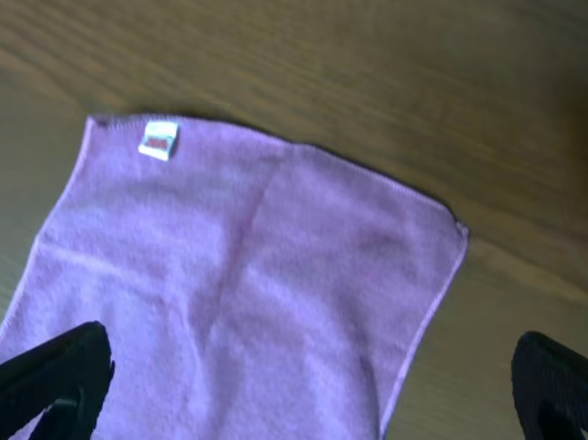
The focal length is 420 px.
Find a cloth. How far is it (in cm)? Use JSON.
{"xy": [247, 275], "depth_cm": 29.6}
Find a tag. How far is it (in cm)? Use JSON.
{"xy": [160, 143], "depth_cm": 30.2}
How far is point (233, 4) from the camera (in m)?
0.319
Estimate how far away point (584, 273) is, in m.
0.298
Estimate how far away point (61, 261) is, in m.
0.303
